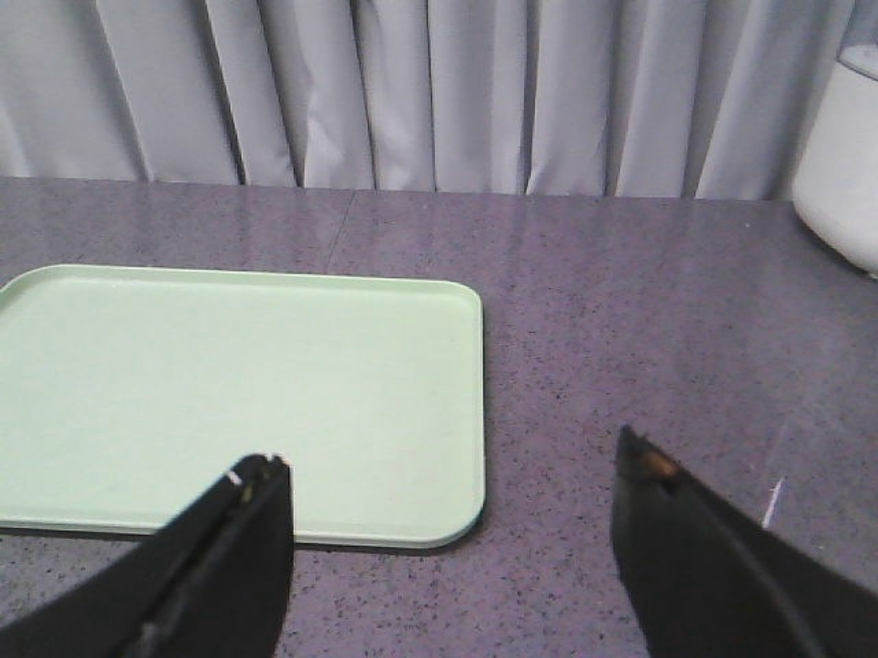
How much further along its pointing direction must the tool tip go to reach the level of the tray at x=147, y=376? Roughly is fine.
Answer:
31 centimetres
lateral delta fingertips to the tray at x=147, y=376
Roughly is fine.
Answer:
20 centimetres left
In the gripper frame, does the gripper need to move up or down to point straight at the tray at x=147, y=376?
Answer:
down
